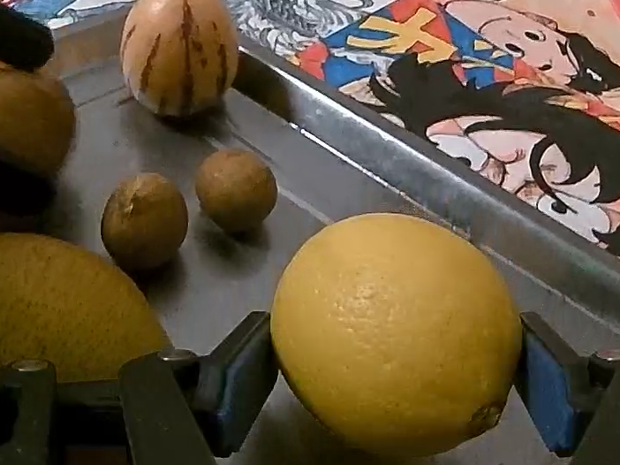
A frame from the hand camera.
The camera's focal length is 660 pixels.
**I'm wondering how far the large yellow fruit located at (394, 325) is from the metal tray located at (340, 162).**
Approximately 14.7 centimetres

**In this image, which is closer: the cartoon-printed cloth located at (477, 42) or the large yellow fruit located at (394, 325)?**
The large yellow fruit

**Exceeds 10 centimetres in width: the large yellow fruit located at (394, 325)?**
No

